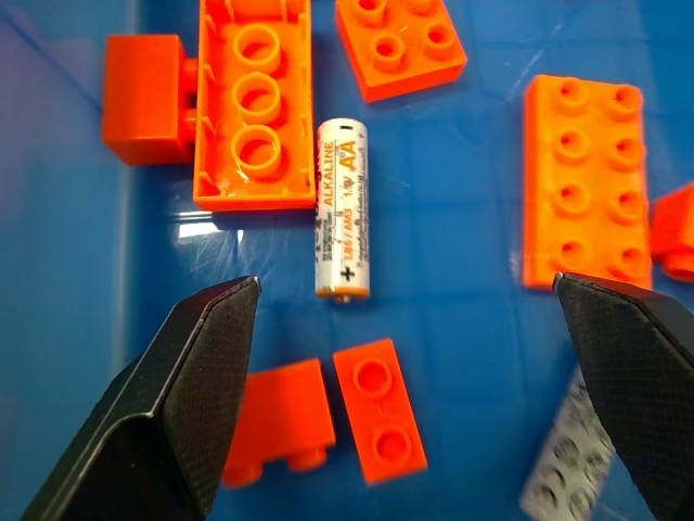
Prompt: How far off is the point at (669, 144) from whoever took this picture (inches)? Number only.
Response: 5.3

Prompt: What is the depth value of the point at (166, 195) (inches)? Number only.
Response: 4.6

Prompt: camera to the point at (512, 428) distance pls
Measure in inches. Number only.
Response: 4.5

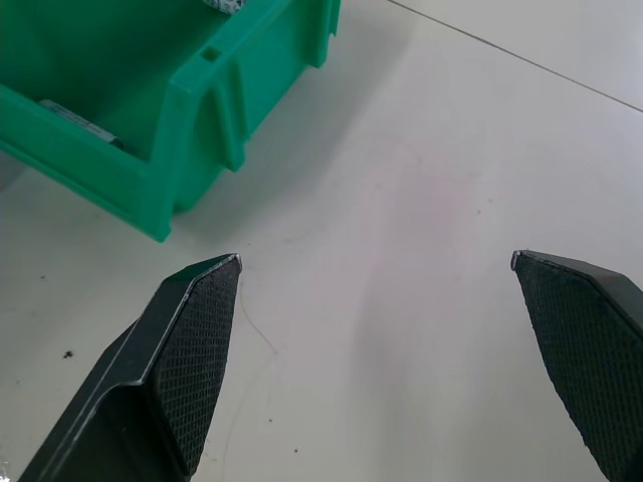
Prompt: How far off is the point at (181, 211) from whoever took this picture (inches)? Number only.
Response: 7.3

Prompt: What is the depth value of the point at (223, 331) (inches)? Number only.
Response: 3.4

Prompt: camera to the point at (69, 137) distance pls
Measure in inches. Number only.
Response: 6.0

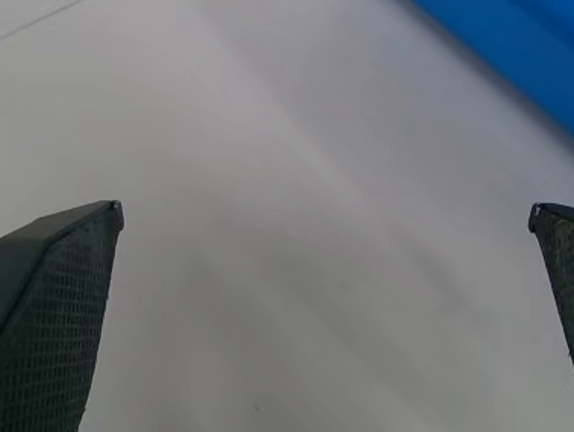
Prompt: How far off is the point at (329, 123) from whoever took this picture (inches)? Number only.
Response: 8.5

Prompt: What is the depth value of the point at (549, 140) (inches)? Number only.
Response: 8.1

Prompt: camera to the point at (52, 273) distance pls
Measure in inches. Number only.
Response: 2.8

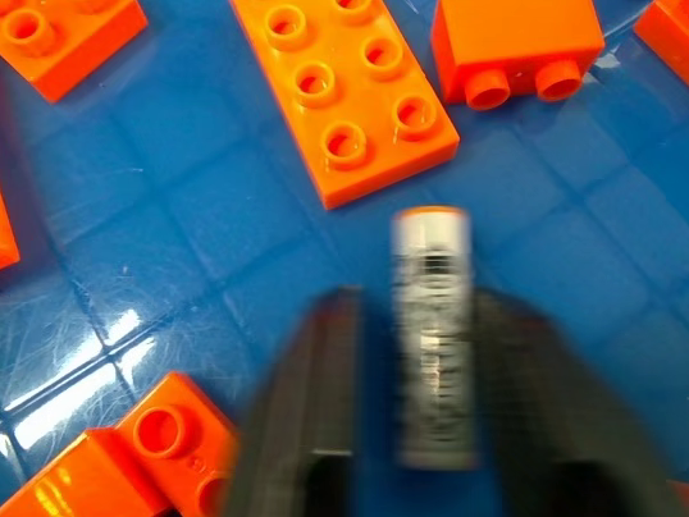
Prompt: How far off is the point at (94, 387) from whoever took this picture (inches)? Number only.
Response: 4.2

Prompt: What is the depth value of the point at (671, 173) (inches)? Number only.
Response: 4.6

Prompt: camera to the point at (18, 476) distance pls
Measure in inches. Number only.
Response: 4.0

